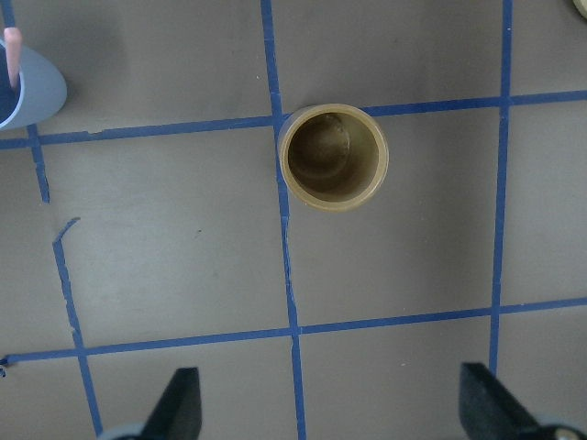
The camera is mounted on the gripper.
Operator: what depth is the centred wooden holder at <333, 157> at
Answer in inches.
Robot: 17
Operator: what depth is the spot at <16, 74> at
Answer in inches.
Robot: 13
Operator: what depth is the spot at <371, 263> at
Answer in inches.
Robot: 19
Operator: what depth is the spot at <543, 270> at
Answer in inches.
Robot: 19
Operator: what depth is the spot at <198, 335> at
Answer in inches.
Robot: 19
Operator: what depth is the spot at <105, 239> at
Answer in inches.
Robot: 18
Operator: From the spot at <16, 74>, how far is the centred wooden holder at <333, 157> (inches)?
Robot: 11
